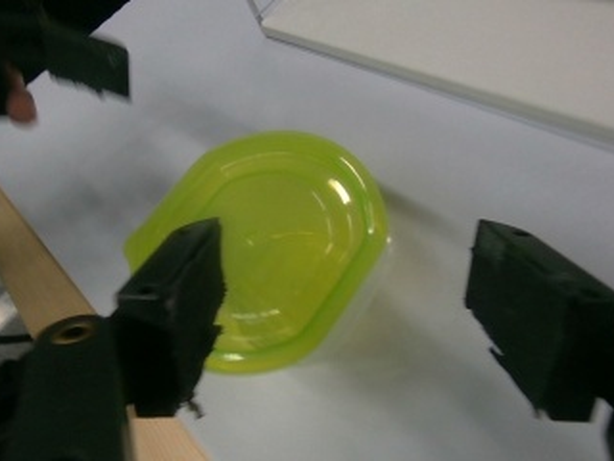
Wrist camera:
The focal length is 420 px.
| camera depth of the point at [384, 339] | 19 cm. |
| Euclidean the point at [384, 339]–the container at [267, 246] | 7 cm. |
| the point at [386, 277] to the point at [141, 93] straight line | 28 cm. |
